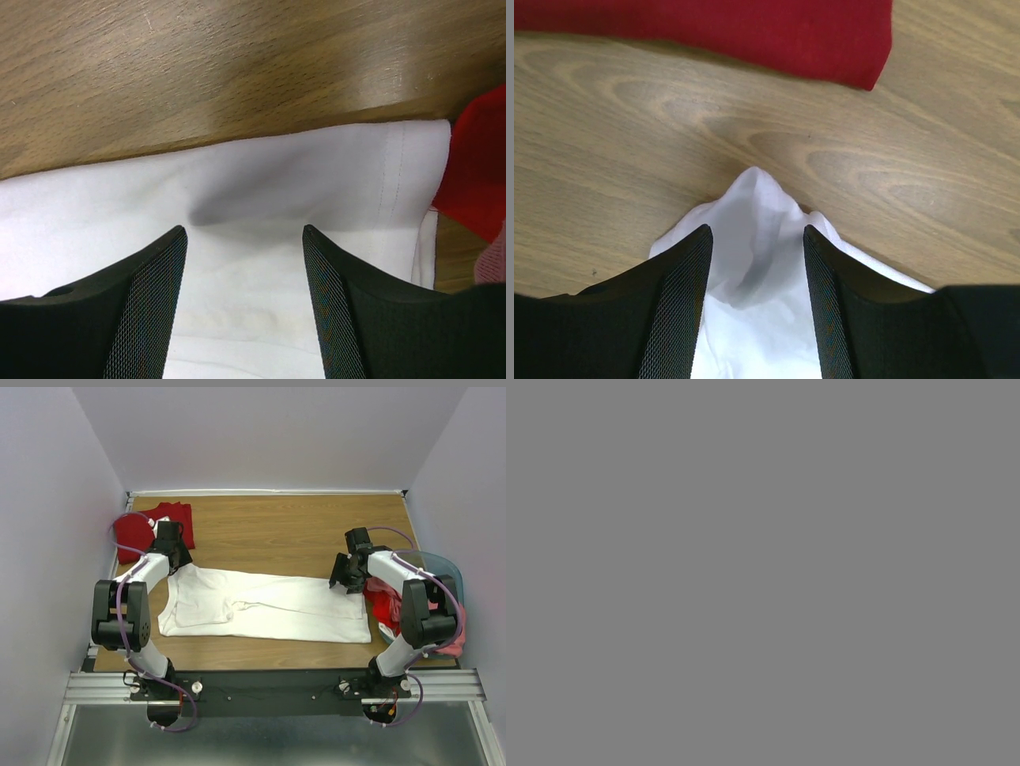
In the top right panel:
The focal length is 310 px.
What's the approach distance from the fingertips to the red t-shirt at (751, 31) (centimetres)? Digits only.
7.0

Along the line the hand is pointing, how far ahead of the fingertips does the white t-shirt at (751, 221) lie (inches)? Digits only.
0.5

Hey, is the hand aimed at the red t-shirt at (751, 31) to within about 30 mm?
nope

